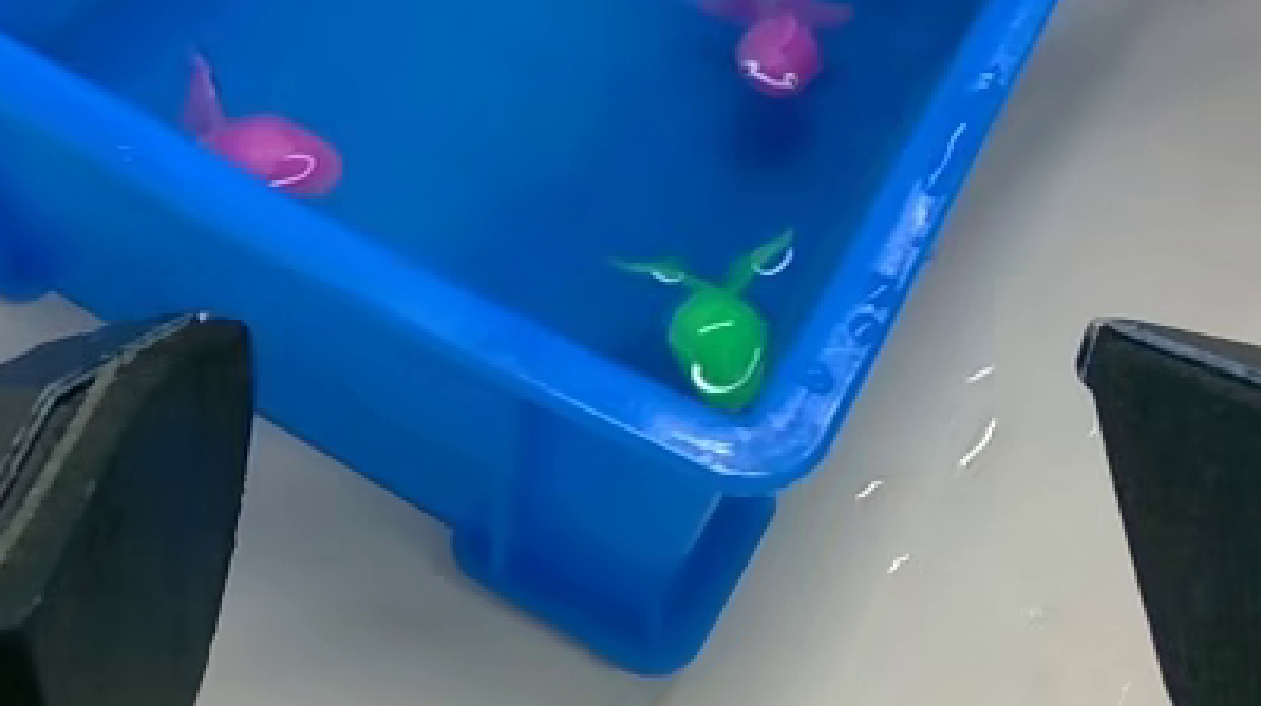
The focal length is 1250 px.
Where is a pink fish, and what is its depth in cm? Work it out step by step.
Position in the image: (277, 150)
Edges: (187, 91), (331, 189)
Size in pixels = √((331 − 187)² + (189 − 91)²) = 174 px
Actual size ≈ 3.7 cm
Distance from the camera = focal length × actual size / size in pixels = 1250 × 3.7 / 174 = 26.6 cm
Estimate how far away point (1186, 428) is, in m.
0.084
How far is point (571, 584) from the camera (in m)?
0.213
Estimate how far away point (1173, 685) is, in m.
0.086
